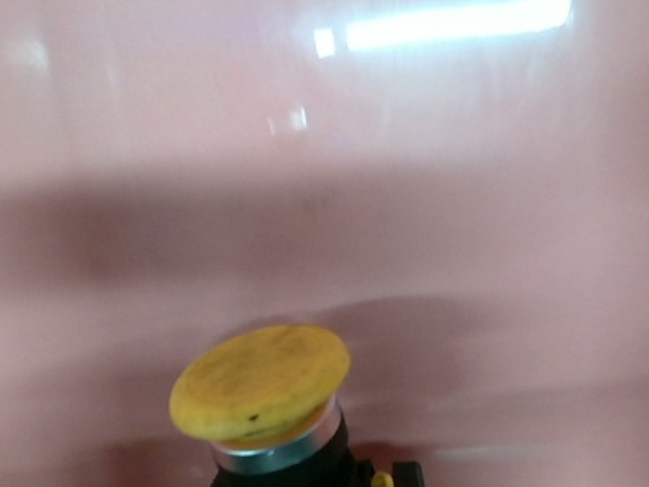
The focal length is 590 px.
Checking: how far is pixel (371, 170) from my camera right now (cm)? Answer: 15.8 cm
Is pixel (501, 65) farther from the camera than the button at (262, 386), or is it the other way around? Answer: Pixel (501, 65)
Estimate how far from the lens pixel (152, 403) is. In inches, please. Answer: 6.9 in
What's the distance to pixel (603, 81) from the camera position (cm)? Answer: 14.9 cm
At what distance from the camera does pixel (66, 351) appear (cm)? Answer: 17.4 cm
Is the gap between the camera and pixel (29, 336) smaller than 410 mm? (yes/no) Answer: Yes
